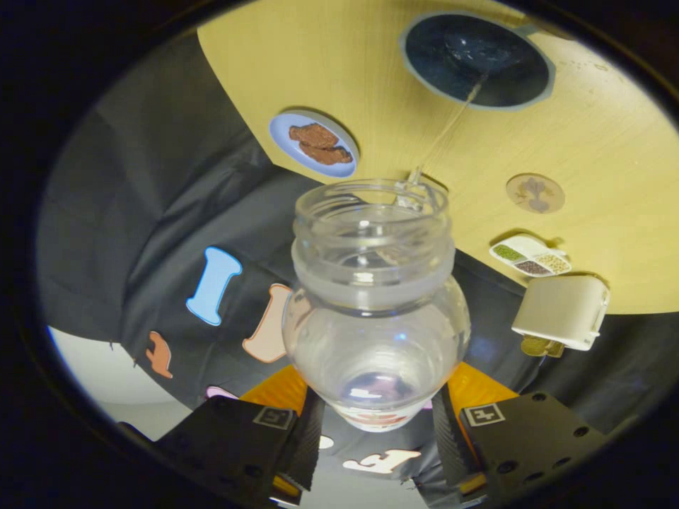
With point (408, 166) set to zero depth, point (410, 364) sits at -28.3cm.
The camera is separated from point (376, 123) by 28.2cm.
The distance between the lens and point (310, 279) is 7.2cm.
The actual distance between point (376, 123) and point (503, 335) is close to 80.7cm.
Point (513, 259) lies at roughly 36.6cm from the camera.
